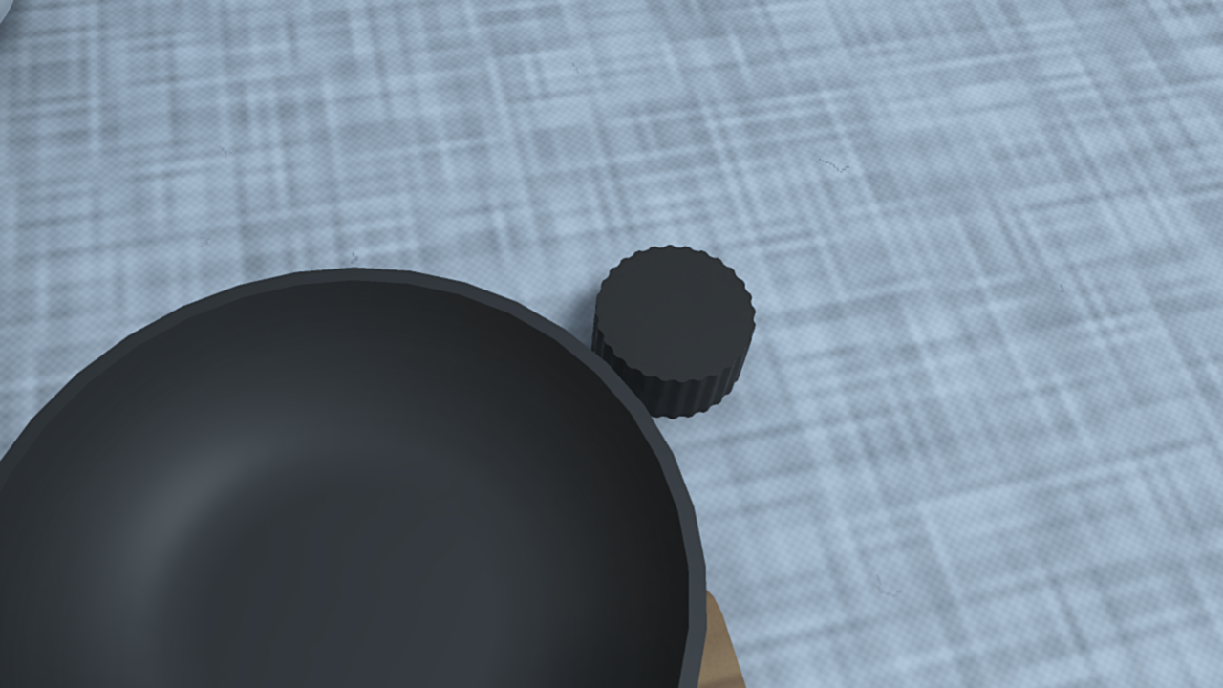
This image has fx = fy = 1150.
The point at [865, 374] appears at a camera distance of 0.25 metres.
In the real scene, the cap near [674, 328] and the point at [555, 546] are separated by 0.05 metres, point to point.
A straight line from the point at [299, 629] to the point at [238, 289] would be 0.06 metres long.
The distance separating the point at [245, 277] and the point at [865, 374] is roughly 0.14 metres.
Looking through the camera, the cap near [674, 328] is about 0.23 metres away.
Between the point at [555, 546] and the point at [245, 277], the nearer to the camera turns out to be the point at [555, 546].
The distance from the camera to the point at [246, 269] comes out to 0.25 metres.
